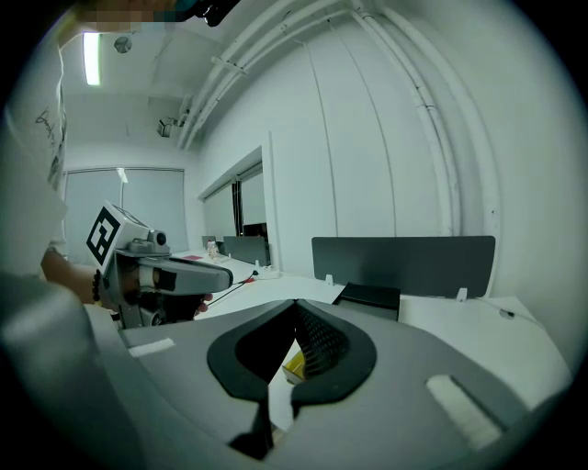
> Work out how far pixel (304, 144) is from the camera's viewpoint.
32.4 inches
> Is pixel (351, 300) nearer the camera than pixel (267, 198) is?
yes
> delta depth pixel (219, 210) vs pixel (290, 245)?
41.1 inches
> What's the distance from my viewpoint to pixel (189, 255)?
70.2 inches
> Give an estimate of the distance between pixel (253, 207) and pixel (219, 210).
35.0 inches
